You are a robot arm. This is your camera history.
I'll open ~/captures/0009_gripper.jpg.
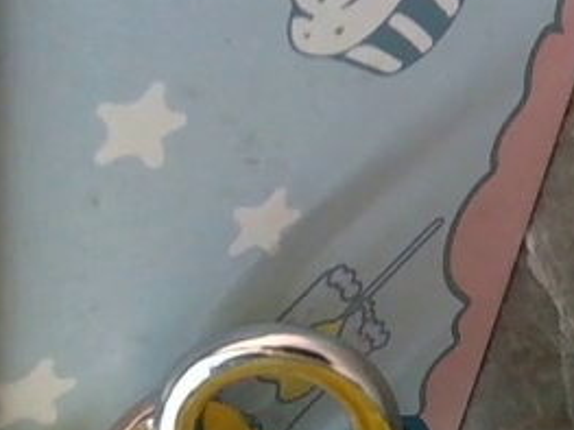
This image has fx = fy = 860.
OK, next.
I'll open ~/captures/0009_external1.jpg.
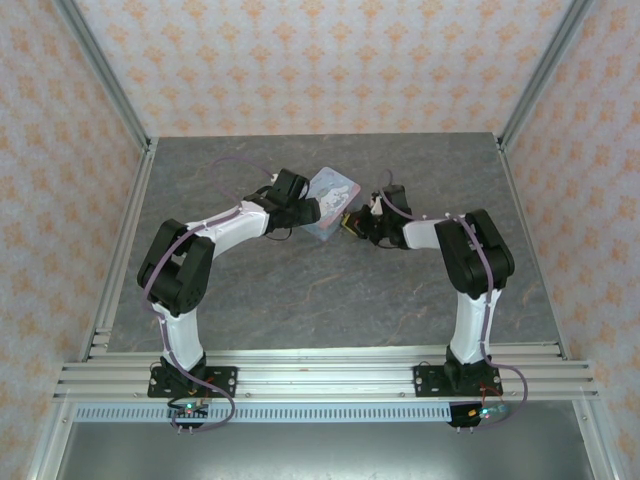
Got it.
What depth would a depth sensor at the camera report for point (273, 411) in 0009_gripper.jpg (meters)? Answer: 0.087 metres.
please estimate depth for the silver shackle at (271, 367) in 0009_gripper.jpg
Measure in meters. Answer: The depth is 0.070 metres.
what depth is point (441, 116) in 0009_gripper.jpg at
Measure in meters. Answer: Maybe 0.076 metres.
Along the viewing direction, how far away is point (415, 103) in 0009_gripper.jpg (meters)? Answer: 0.074 metres from the camera.
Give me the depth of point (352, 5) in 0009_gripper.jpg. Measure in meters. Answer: Maybe 0.067 metres.
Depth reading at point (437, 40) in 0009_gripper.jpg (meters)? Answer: Depth: 0.072 metres.
